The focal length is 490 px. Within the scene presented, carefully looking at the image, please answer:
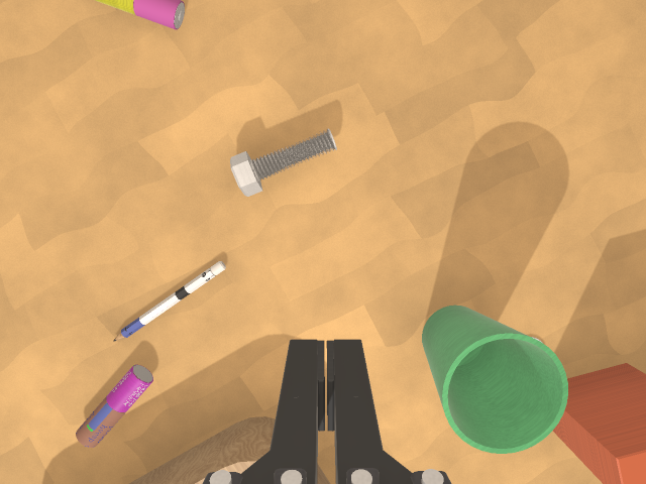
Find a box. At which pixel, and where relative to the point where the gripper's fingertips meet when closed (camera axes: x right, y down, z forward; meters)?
(608,424), offset (0.176, 0.073, 0.145)

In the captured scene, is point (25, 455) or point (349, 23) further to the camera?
point (25, 455)

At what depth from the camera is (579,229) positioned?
35.2cm

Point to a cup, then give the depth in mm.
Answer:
[494,380], 327 mm

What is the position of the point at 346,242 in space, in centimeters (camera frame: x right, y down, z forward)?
(1.7, 0.0, 35.0)

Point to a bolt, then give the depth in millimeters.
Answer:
[273,163], 324 millimeters

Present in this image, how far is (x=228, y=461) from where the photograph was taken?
31.4cm

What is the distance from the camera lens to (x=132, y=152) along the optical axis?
1.113 ft

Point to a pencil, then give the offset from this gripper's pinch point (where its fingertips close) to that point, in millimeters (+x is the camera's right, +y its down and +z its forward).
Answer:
[171, 300], offset (-109, 2, 189)

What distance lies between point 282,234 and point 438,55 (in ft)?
0.539

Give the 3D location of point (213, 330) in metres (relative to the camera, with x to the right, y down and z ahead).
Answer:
(-0.080, 0.065, 0.357)

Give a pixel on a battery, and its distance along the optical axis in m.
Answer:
[114, 405], 0.344 m

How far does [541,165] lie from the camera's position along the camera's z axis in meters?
0.346

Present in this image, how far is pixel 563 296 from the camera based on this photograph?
35.9cm

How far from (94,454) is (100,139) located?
9.21 inches

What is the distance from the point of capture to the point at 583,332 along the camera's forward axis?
0.363 m

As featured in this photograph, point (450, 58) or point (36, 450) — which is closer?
point (450, 58)

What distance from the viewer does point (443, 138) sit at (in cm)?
34.2

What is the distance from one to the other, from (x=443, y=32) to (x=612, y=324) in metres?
0.245

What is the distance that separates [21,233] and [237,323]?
0.541 feet

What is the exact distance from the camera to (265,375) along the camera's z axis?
362 millimetres
